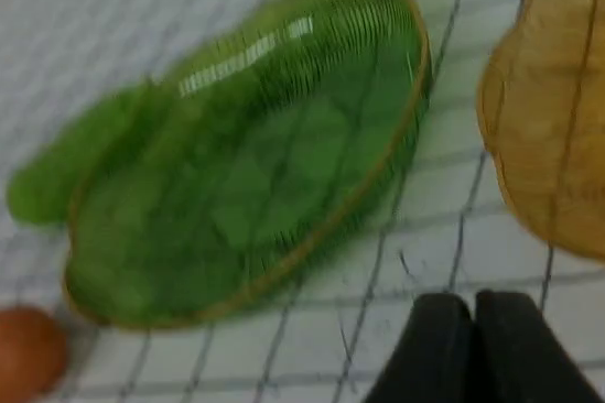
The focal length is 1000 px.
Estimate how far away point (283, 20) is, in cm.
63.9
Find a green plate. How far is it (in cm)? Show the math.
Pixel: (215, 176)
Edge pixels: (65, 268), (429, 54)
Size in the image = sqrt((429 - 65)^2 + (268 - 54)^2) = 422 px
Actual size ≈ 24.5 cm
Distance = focal length * actual size / size in the image = 1000 * 24.5 / 422 = 58.1 cm
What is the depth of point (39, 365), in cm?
54.8
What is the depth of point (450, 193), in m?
0.493
